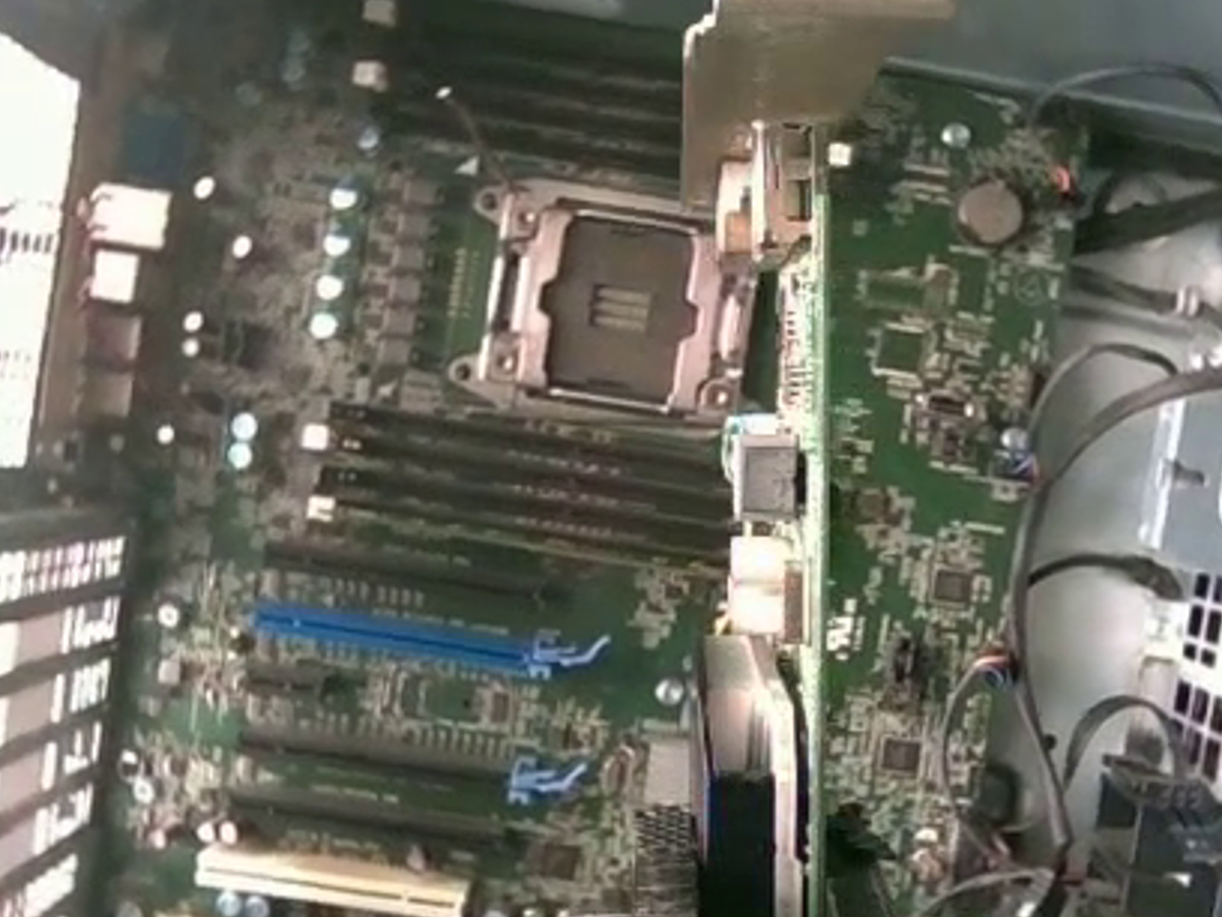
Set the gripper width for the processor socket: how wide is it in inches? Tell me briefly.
3.3 in, roughly.
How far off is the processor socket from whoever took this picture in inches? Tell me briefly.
It's roughly 15.1 in from the lens.
